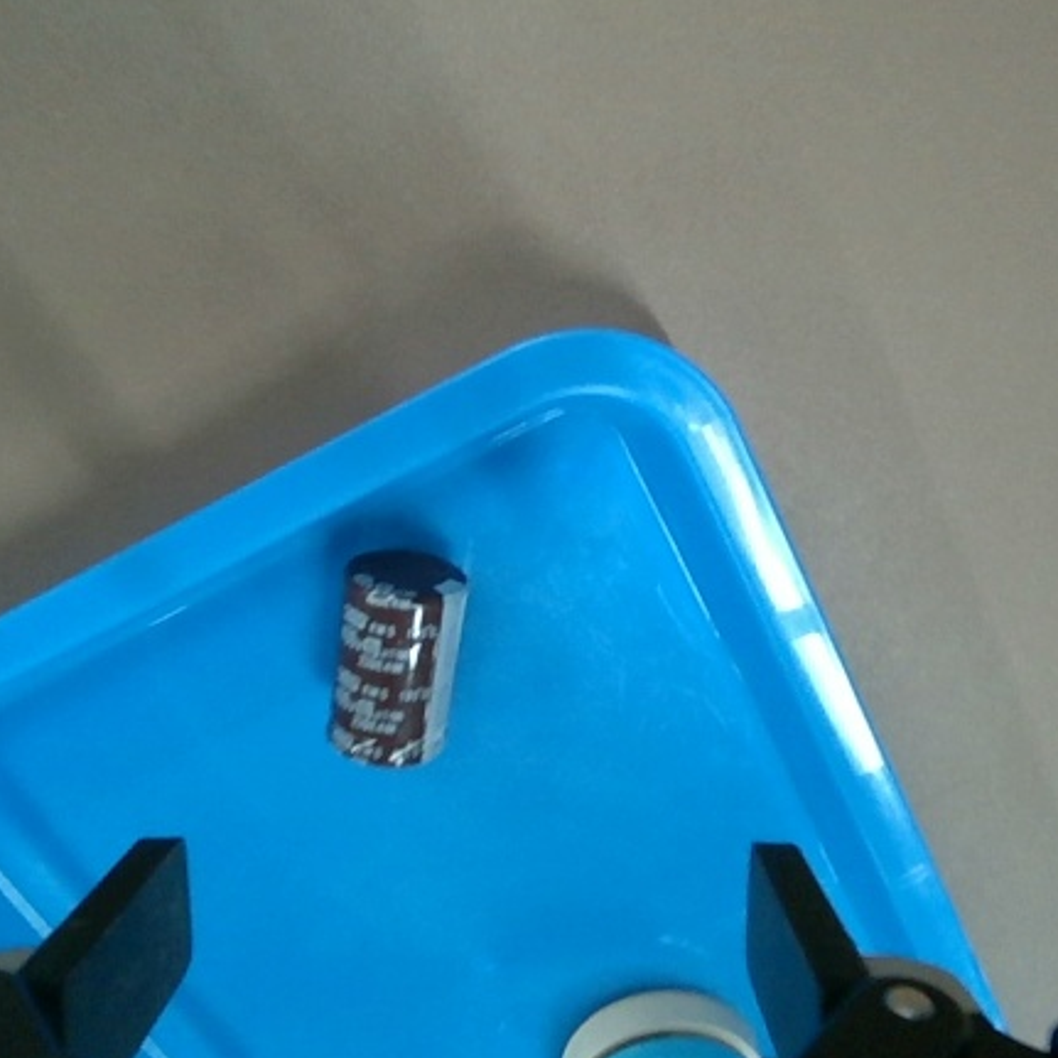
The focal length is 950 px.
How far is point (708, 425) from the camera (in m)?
0.20
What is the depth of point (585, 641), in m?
0.25
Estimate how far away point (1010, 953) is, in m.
0.29
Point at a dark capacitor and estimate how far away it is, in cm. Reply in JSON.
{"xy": [393, 654], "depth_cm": 21.8}
